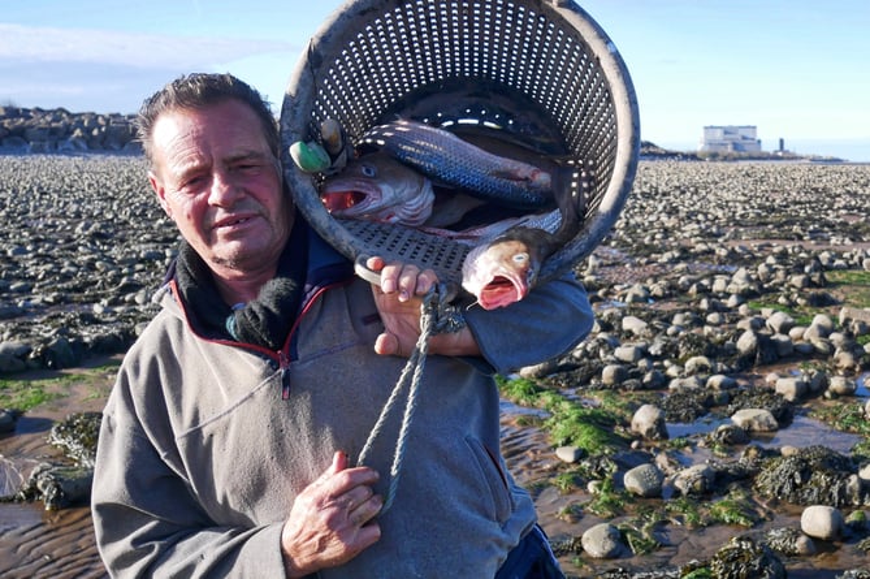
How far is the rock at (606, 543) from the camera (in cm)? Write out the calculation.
Opposite edges: (581, 541), (623, 541)
True size ≈ 22.0 cm
Size in the image = 623 - 581 = 42 px
Focal length ≈ 890 px
Depth = focal length · true size / size in the image = 890 · 22.0 / 42 = 466.2 cm
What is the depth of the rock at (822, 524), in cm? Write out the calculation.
Opposite edges: (800, 522), (844, 522)
True size ≈ 22.6 cm
Size in the image = 844 - 800 = 44 px
Depth = focal length · true size / size in the image = 890 · 22.6 / 44 = 457.1 cm
